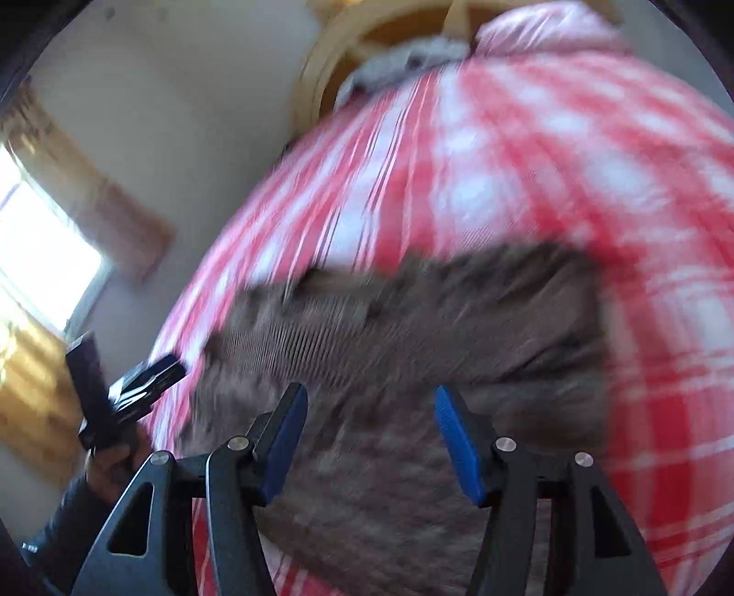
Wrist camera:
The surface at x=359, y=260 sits 282 mm from the camera.
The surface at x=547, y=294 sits 137 mm from the camera.
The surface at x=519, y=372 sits 130 mm from the camera.
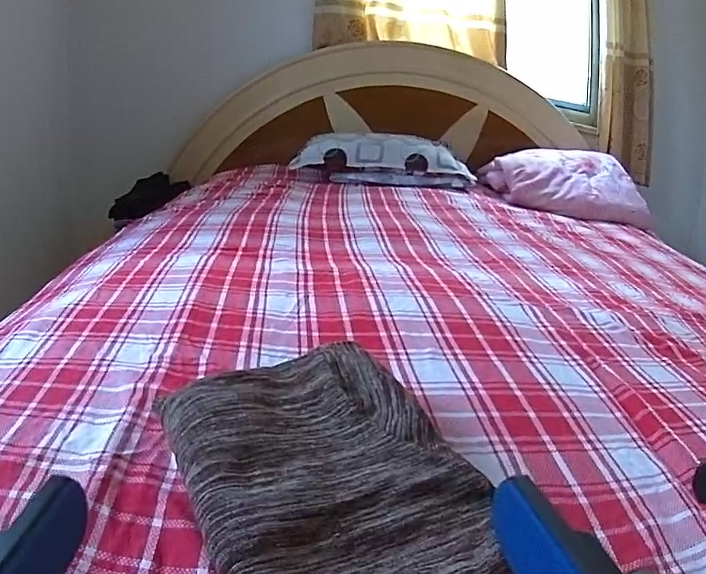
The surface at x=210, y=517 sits 231 mm from the camera.
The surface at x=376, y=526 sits 249 mm from the camera.
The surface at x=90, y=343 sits 462 mm from the camera.
